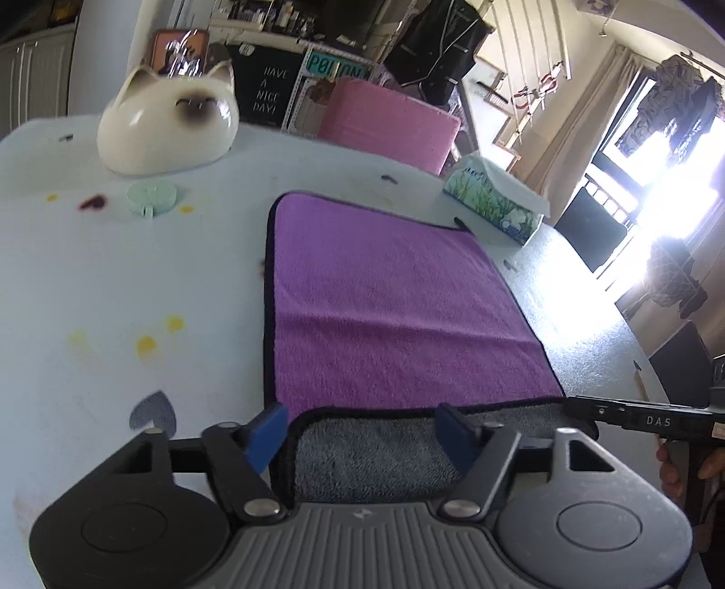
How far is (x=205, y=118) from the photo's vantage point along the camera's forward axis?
276 millimetres

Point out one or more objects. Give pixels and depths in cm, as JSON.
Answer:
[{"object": "small green disc", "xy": [152, 197], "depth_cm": 24.7}, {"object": "purple towel", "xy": [390, 308], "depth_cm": 27.6}, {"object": "white cat-shaped bowl", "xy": [168, 132], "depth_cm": 25.3}, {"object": "grey underside", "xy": [376, 453], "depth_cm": 18.2}, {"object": "tissue box", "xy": [496, 204], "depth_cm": 49.5}]

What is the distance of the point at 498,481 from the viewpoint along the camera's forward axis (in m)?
0.067

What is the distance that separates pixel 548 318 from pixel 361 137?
1.525m

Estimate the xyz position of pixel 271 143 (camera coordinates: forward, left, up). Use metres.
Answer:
(0.422, 0.129, 0.269)

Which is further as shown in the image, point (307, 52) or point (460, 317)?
point (307, 52)

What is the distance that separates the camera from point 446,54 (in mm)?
1343

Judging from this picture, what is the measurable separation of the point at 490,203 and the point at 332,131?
1317 mm

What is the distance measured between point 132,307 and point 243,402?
102 mm

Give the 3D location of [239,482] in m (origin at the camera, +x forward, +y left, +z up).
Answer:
(0.068, 0.028, -0.035)

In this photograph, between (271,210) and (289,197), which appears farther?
(289,197)

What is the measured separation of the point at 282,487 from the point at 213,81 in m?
0.391

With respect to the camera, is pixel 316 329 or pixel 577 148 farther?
pixel 577 148

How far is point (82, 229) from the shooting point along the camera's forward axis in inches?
8.09

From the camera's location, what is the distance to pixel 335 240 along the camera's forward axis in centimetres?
30.9

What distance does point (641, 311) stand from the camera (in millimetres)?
1668

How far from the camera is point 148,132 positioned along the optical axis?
0.241m

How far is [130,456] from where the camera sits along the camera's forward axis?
0.073 meters
